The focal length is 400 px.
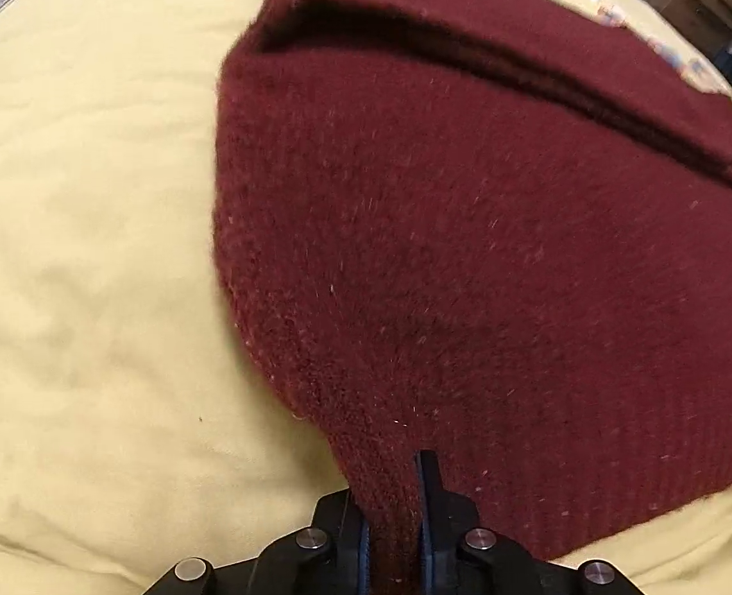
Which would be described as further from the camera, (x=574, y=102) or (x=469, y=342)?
(x=574, y=102)

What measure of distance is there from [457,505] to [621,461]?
64 mm

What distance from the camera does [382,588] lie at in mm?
71

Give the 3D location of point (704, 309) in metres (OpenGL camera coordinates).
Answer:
(0.141, 0.001, -0.120)

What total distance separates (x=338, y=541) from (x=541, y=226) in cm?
11.0

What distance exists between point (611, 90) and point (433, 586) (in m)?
0.22

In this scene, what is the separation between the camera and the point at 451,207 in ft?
0.38

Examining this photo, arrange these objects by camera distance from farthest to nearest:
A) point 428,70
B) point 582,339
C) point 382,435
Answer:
point 428,70 > point 582,339 > point 382,435

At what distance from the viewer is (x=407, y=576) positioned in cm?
7.2

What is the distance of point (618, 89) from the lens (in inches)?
6.08

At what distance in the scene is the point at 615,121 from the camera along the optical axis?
15.4 centimetres

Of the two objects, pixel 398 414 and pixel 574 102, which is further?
pixel 574 102

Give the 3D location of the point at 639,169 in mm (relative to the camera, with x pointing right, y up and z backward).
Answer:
(124, 65, -144)

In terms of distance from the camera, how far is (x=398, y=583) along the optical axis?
7.2 centimetres

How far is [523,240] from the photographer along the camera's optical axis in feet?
0.38

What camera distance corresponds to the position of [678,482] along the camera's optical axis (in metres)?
0.10

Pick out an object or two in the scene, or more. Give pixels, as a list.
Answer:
- yellow duvet (36, 248)

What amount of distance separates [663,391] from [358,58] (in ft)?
0.57
